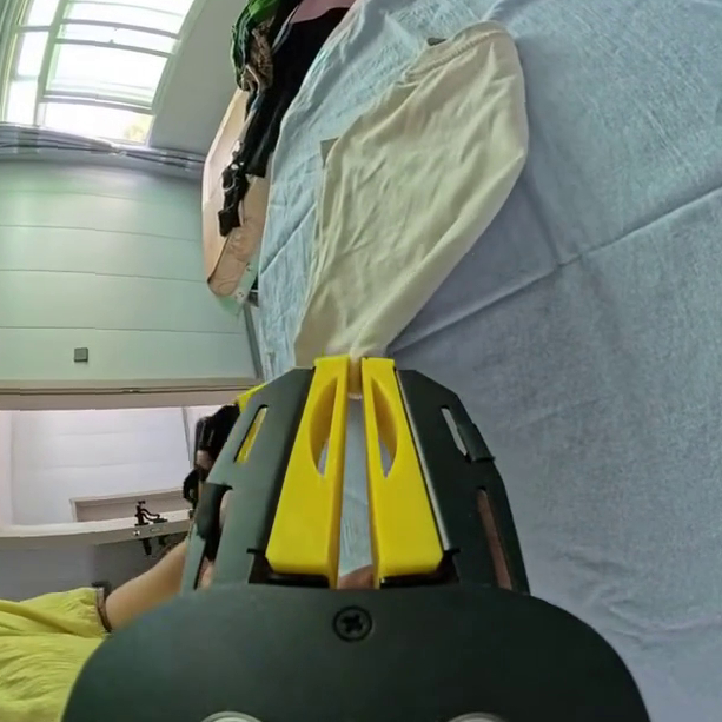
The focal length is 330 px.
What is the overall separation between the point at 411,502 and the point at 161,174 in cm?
382.1

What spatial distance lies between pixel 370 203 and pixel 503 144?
161 mm

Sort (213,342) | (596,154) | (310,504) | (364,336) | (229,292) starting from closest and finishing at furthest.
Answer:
(310,504), (596,154), (364,336), (229,292), (213,342)

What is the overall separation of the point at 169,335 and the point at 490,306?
249.2 cm

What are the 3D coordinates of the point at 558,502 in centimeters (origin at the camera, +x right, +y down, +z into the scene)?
(14.2, 10.0, 19.7)

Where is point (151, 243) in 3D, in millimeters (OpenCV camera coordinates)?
(-1784, -1018, 2377)

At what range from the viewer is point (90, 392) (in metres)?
1.676

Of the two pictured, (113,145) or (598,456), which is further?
(113,145)

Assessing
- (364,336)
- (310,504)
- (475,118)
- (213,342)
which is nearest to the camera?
(310,504)

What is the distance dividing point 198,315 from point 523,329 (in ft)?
8.636

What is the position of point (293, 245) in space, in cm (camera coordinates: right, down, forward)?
(-10.8, -18.6, 50.6)

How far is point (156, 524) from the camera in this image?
974 mm

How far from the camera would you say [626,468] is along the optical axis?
16.3cm

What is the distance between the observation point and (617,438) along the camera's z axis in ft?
0.556

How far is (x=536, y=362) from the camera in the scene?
0.216 meters

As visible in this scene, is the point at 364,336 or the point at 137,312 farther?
the point at 137,312

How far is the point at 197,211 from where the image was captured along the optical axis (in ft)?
9.113

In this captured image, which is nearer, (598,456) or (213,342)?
(598,456)

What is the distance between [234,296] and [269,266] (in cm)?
146.8

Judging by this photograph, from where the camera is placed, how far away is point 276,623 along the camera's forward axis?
0.139ft

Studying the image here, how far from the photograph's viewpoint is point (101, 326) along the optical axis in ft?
6.212

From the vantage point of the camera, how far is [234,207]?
1.501 meters

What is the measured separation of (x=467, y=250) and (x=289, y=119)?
1.608 ft
